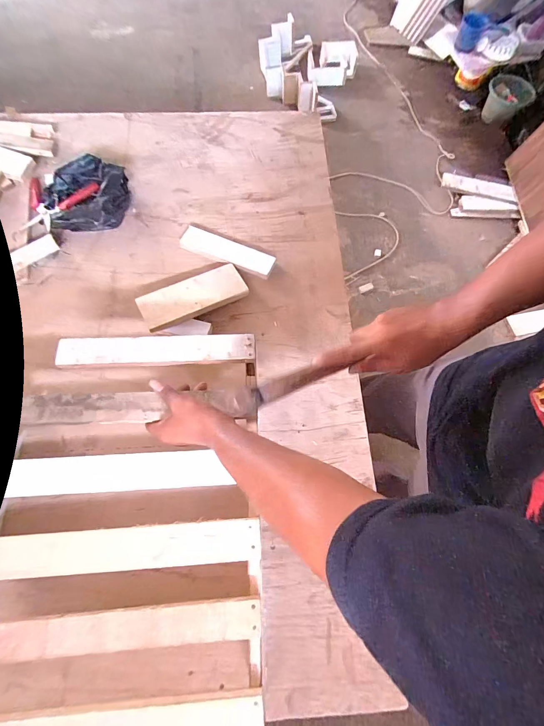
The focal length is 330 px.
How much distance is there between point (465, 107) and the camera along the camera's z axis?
5.719 ft

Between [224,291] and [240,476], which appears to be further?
[224,291]

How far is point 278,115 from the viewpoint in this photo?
80.6 centimetres

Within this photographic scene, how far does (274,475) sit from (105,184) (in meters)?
0.65

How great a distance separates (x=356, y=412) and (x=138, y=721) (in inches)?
18.93

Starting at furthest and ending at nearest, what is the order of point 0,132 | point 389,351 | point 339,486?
point 0,132 → point 389,351 → point 339,486

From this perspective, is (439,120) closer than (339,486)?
No

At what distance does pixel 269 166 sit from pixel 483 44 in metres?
1.70

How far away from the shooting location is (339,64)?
69.69 inches

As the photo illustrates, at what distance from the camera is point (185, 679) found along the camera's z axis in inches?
17.56

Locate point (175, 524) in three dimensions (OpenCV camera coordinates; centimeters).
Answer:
(-12.7, 21.4, 43.6)

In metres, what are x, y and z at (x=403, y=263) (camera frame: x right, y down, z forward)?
(0.590, -0.448, 1.479)

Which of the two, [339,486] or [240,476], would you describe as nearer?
[339,486]

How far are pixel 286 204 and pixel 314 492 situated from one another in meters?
0.64

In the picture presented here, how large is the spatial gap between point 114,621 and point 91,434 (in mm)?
279

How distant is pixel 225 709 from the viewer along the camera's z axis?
369 mm

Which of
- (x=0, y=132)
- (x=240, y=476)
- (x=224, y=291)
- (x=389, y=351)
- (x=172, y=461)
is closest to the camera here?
(x=240, y=476)

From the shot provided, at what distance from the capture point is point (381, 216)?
5.112ft

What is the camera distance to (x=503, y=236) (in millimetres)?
1518

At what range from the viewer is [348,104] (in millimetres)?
1667

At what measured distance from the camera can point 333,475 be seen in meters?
0.32

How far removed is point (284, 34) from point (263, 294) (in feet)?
6.70

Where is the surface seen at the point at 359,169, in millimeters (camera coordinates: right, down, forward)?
(424, -937, 1598)
